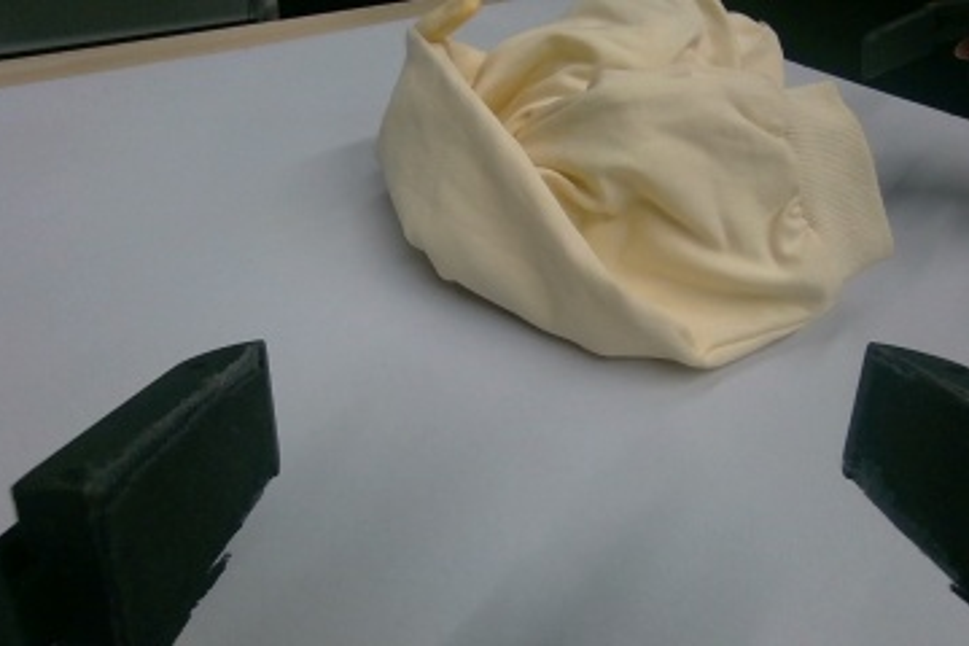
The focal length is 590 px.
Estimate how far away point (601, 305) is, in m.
0.20
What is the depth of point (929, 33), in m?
0.33
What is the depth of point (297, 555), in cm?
15.3
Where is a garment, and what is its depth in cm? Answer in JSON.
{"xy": [625, 176], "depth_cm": 20.8}
